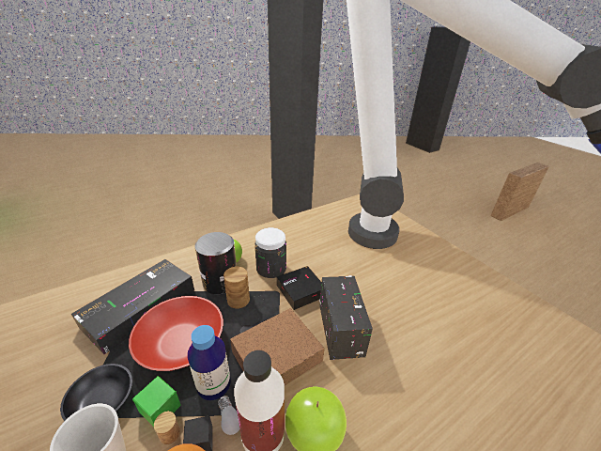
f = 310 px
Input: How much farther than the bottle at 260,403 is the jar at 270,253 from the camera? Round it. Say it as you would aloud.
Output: Thirty centimetres
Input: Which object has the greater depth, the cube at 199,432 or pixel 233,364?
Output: Pixel 233,364
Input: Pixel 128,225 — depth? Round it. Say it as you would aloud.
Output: Two hundred eleven centimetres
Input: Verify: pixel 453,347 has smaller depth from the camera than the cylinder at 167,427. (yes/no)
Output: No
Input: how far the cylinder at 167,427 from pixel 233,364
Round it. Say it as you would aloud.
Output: Thirteen centimetres
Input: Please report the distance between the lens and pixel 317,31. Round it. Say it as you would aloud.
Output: One hundred forty-five centimetres
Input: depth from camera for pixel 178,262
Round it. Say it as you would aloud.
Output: Seventy-two centimetres
